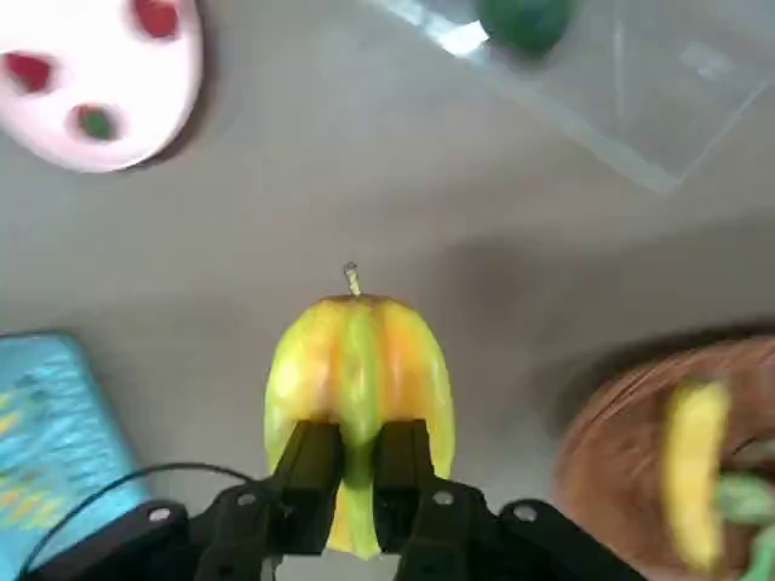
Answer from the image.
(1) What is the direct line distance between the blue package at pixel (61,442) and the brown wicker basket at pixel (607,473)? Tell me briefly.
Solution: About 0.530 m apart.
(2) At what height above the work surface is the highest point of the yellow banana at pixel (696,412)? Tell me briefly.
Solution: It reaches 0.072 m.
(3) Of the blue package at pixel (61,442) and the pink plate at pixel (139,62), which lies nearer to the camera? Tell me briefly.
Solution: Closer: the pink plate
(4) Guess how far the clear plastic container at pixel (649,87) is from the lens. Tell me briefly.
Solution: 0.338 m or so.
